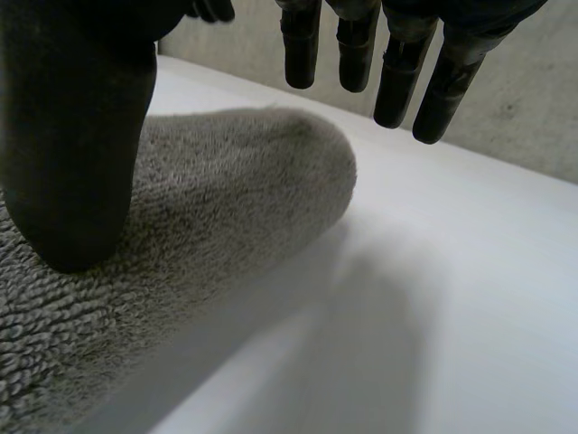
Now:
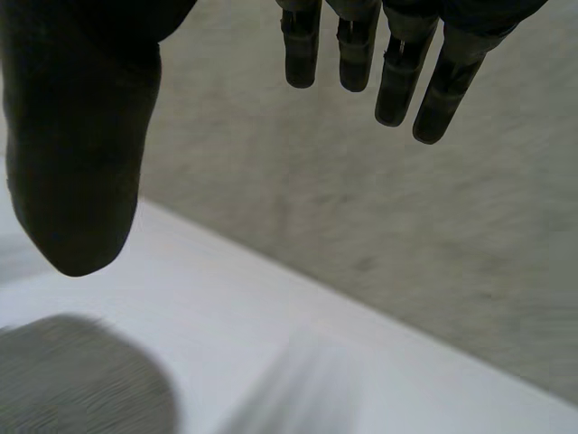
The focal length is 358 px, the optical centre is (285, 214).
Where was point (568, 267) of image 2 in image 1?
out of view
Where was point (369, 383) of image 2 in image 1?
[529, 221]
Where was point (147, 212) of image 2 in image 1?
[252, 88]
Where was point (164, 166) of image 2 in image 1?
[264, 38]
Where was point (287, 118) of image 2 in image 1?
out of view
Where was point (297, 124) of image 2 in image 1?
out of view
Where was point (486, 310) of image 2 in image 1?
out of view
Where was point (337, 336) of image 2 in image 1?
[478, 184]
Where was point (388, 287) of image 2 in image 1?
[539, 135]
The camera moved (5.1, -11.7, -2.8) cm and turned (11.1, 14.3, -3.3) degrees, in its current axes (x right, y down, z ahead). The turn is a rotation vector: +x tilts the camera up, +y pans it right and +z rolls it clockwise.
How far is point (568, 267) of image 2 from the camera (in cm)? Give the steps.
In image 1: out of view, so can't triangulate
Depth by eye ≈ 53.3 cm
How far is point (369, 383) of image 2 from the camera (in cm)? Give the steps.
In image 1: (529, 221)
Lens distortion: small
With the camera's turn undone = (529, 221) rotated by (-11.1, -14.3, 3.3) degrees = (417, 297)
Shift in y = 297 - 383 = -86 px
Pixels from centre = 297 - 214 = 83 px
Depth = (focal length * move down - pixels from centre * move ahead) / shift = (358 * (-11.7) - 83 * (-2.8)) / (-86) = (-4188.6 - (-232.4)) / (-86) = -3956.2 / (-86) = 46.0 cm
